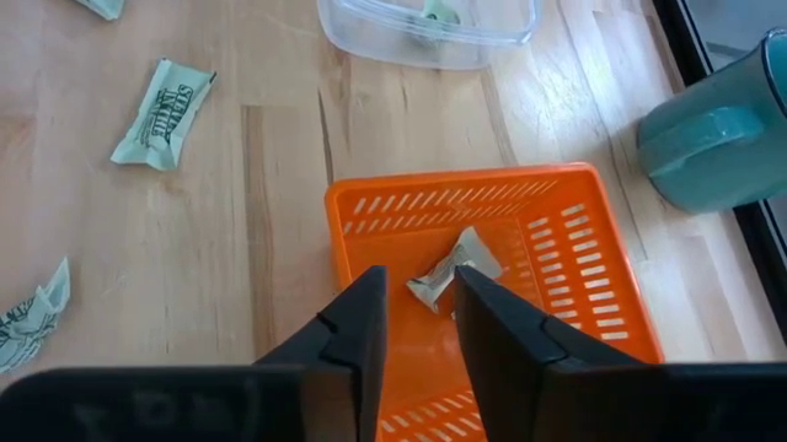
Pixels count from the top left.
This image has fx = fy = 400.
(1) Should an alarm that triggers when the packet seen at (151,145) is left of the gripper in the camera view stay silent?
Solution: No.
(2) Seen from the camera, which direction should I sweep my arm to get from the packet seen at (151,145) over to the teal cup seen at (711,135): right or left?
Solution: Right.
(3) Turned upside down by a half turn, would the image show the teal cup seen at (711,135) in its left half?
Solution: Yes.
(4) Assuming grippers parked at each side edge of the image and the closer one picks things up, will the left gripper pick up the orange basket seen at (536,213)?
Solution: No.
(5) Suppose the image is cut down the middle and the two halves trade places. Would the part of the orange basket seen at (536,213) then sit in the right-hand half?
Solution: No.
